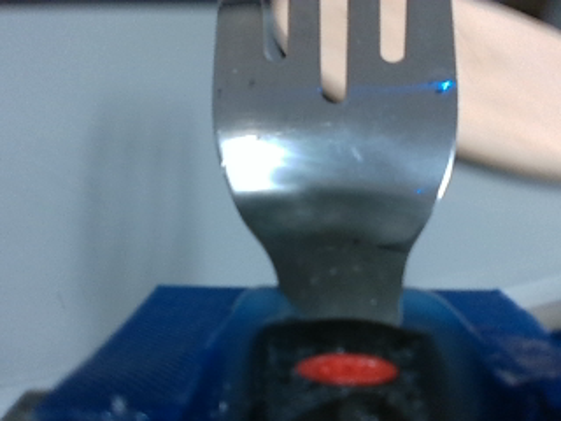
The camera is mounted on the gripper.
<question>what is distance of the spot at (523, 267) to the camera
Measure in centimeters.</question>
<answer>22.5</answer>
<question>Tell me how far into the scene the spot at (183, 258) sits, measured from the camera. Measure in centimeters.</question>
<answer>19.1</answer>
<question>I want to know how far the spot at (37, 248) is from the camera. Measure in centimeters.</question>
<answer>18.1</answer>
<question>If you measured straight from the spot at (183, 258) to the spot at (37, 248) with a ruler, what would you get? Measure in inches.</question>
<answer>1.9</answer>
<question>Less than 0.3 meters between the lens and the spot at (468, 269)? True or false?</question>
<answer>True.</answer>
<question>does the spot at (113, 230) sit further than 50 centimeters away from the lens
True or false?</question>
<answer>False.</answer>
